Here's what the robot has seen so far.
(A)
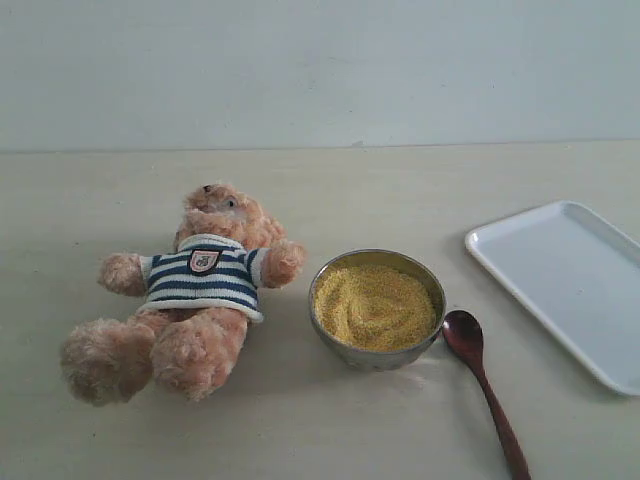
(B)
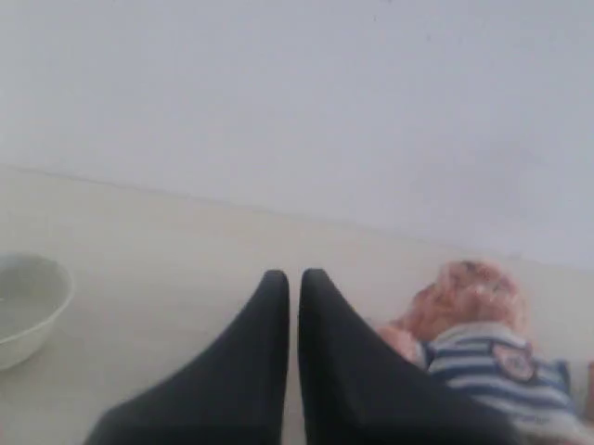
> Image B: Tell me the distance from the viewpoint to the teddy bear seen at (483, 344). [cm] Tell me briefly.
35.2 centimetres, roughly.
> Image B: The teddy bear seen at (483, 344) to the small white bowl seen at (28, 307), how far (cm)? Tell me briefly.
Estimated: 38.6 centimetres.
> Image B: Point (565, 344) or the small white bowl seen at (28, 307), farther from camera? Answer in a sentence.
My answer is point (565, 344).
